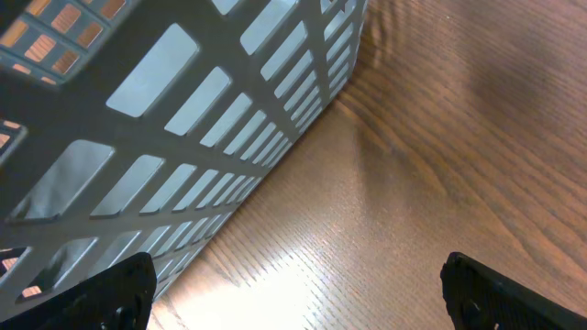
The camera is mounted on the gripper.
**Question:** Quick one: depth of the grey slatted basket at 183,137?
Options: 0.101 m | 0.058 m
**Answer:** 0.101 m

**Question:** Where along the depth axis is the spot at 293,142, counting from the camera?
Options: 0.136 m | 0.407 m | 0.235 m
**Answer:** 0.235 m

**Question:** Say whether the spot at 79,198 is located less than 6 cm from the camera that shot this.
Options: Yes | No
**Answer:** No

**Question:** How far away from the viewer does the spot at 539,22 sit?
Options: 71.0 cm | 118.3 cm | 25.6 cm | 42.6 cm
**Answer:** 25.6 cm

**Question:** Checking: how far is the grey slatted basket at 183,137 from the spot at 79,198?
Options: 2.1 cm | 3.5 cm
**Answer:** 3.5 cm

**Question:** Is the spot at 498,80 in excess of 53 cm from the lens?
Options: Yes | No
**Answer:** No

